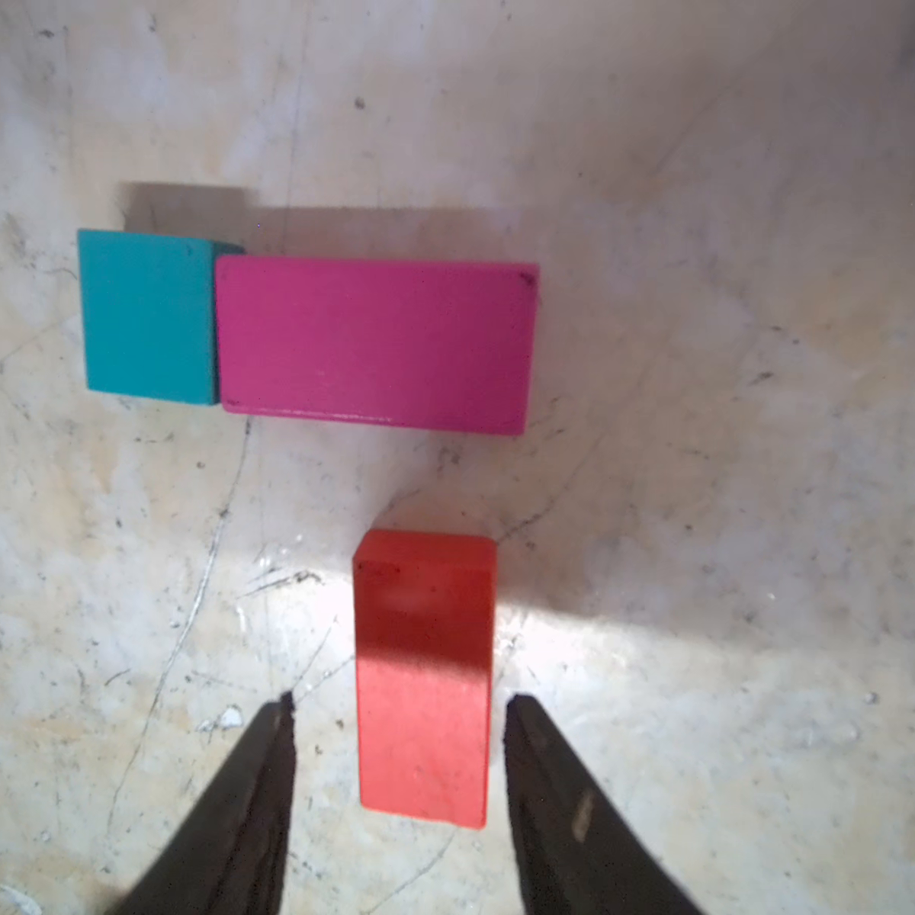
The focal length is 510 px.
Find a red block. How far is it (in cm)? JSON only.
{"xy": [421, 576], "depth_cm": 10.6}
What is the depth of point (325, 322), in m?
0.098
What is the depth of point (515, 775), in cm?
8.9
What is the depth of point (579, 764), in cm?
7.6
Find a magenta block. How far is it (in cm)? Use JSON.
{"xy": [354, 341], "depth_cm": 9.8}
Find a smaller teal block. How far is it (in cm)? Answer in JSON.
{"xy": [146, 277], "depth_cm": 10.3}
